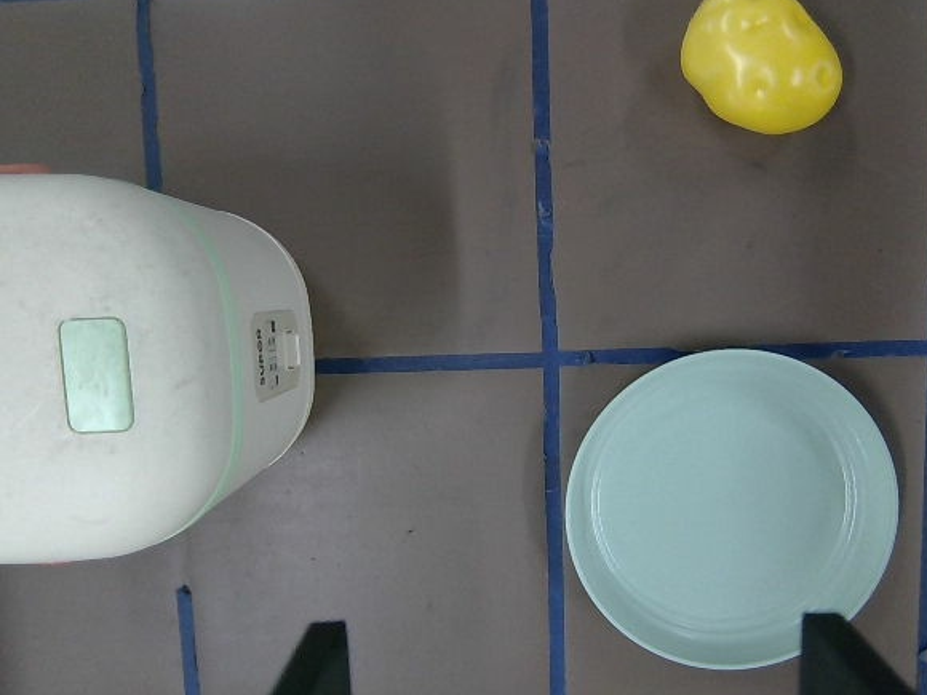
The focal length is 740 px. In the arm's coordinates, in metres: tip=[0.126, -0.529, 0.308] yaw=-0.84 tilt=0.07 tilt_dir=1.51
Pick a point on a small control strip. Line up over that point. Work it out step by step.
Small control strip: pixel (278, 357)
Spot straight below the gripper: (558, 431)
Gap right in the image ≈ -0.140 m
Gap up in the image ≈ 0.055 m
Image right, in the arm's axes = (cos(yaw), sin(yaw)) = (cos(-0.84), sin(-0.84)) = (0.667, -0.745)
Image up, in the arm's axes = (-sin(yaw), cos(yaw)) = (0.745, 0.667)
Move = gap right * image right + gap up * image up = -0.140 * (0.667, -0.745) + 0.055 * (0.745, 0.667) = (-0.052, 0.141) m
New position = tip + move = (0.126, -0.529) + (-0.052, 0.141) = (0.074, -0.388) m
Distance to move = sqrt((-0.052)^2 + 0.141^2) = 0.150 m
Lined up already (within 0.02 m)? 0.150 >= 0.02, so no
